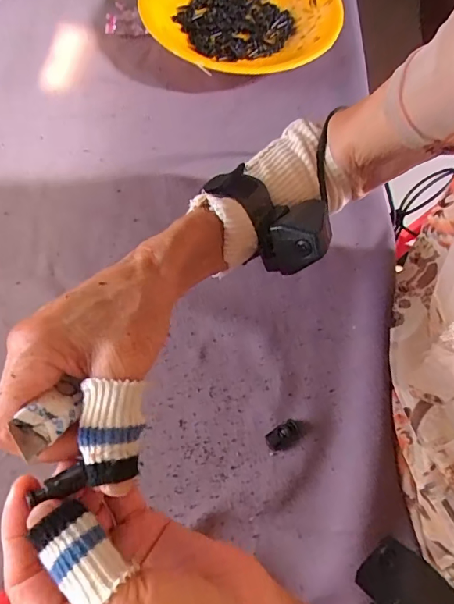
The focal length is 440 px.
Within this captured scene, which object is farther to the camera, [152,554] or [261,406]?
[261,406]

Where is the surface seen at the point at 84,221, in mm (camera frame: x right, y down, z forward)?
(-141, -80, 424)

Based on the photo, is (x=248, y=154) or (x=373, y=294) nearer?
(x=373, y=294)

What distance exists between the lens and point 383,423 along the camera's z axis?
35.2cm

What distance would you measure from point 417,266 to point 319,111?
280mm

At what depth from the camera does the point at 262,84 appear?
0.504 meters

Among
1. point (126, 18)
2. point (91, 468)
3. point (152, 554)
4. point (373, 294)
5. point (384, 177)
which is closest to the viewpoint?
point (91, 468)

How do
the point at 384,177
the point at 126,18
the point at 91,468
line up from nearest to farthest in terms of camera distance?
1. the point at 91,468
2. the point at 384,177
3. the point at 126,18

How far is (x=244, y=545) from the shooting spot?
33.5 centimetres

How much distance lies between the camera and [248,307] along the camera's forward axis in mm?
402

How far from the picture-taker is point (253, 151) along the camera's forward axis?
47.7cm

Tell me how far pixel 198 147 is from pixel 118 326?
32.2cm

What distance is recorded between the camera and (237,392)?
376mm

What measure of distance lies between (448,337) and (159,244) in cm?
18.1

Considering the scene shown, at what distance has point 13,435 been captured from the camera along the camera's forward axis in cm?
17.6

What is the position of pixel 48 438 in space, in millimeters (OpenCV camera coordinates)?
(-73, 55, 182)

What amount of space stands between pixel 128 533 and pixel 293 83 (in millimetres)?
496

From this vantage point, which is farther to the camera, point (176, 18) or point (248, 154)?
point (176, 18)

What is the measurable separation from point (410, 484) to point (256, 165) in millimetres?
263

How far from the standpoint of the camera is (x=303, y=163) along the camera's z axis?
0.333m

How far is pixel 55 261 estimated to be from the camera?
15.84 inches

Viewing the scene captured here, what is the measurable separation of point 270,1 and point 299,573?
641 mm

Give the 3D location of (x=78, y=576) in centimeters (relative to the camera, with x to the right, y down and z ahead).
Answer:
(-5.7, 10.5, 17.7)
